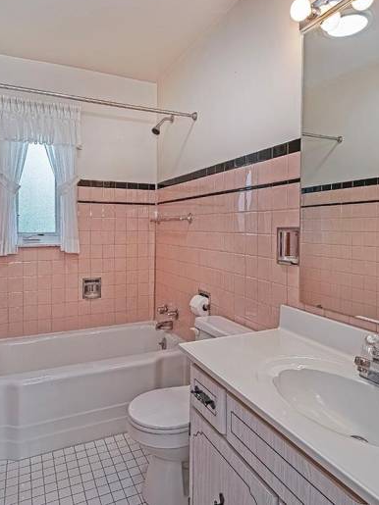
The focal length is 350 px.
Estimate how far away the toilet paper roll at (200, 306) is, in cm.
216.0
